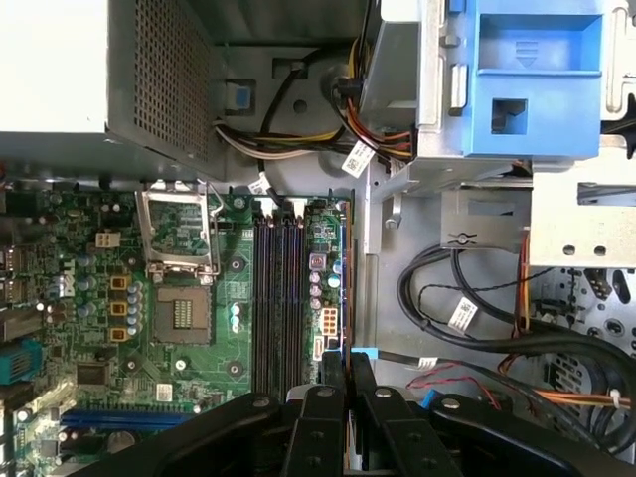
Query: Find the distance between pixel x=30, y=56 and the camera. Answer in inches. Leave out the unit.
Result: 5.2
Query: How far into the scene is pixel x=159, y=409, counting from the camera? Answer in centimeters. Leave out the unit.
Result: 28.5
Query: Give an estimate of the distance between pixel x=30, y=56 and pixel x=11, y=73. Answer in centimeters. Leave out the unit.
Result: 0.9
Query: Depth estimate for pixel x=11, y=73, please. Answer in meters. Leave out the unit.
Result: 0.133
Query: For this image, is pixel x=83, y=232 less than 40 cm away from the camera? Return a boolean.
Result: True
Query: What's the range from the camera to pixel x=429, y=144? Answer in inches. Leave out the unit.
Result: 5.1
